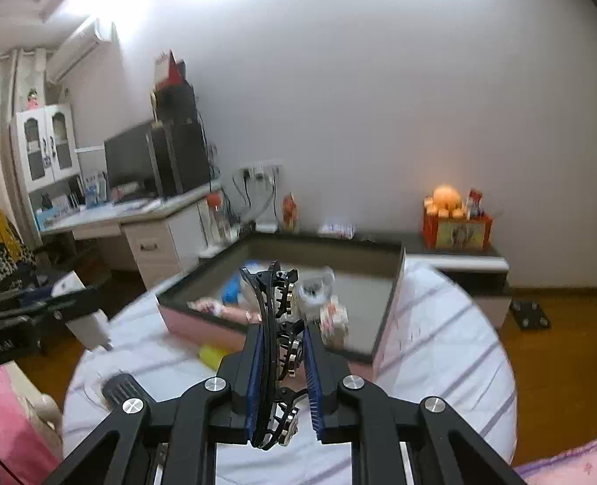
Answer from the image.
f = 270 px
Q: How far away does the spot at pixel (156, 354) sit from the point where this was shot?
A) 28.8 centimeters
B) 14.0 centimeters
A: A
Q: From where the camera sits, does the spot at pixel (260, 198) lie nearer than the spot at pixel (429, 246)?
A) Yes
B) No
A: B
Q: Please tell me the depth of the spot at pixel (97, 439) as seen from the camera.
A) 2.6 centimeters
B) 4.0 centimeters
A: B
Q: Is the spot at pixel (76, 412) farther from the camera than the spot at pixel (174, 80), or is it the other way around?
A) the spot at pixel (174, 80)
B) the spot at pixel (76, 412)
A: A
